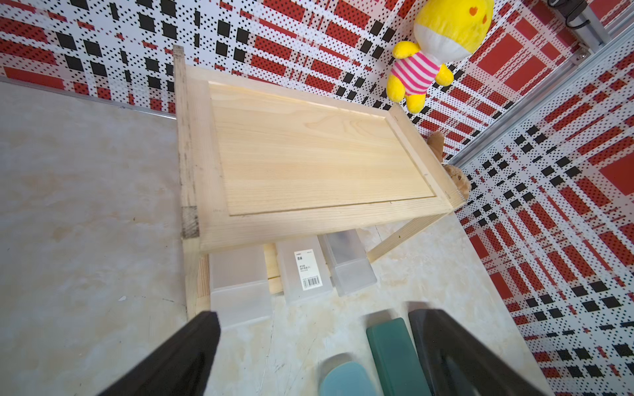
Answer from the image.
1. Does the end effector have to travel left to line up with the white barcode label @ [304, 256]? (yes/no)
yes
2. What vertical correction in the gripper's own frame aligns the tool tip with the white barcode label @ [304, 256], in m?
Move the gripper 0.15 m down.
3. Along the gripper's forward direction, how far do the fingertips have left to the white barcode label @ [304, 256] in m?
0.21 m from the fingertips.
